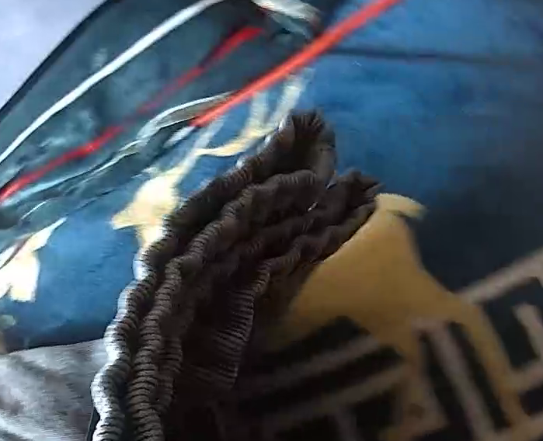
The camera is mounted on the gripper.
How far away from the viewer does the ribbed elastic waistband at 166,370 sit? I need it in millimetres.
91
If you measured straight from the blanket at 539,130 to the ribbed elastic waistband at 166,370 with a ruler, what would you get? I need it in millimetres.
183
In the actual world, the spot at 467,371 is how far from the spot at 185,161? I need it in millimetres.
201
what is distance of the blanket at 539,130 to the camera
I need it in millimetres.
184
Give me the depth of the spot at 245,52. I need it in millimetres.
295
